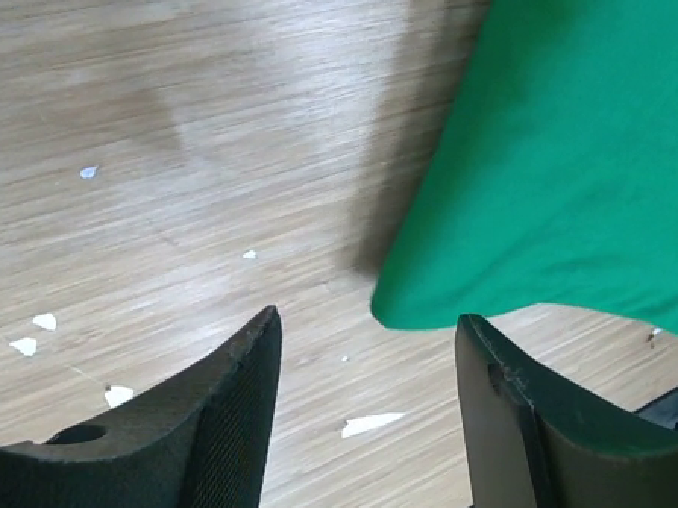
[request] Is the spot at pixel [234, 255] nearer the camera than the spot at pixel [175, 466], or is it the reverse?
[reply] The spot at pixel [175, 466].
[request] Give the depth of the spot at pixel [290, 223] relative to the camera. I need it in centimetres.
[reply] 21.0 cm.
[request] Checking: how far is the spot at pixel [75, 263] from my camera right now? I need it in centimetres.
[reply] 18.4 cm.
[request] The spot at pixel [563, 270] and the spot at pixel [554, 64]: which one is nearer to the camera?
[reply] The spot at pixel [554, 64].
[request] What's the camera's distance to the spot at pixel [73, 376]? I need it in centimetres.
[reply] 20.6 cm.
[request] Distance between the spot at pixel [290, 223] and the spot at pixel [75, 263] please
I need it in centimetres.
[reply] 6.9 cm.
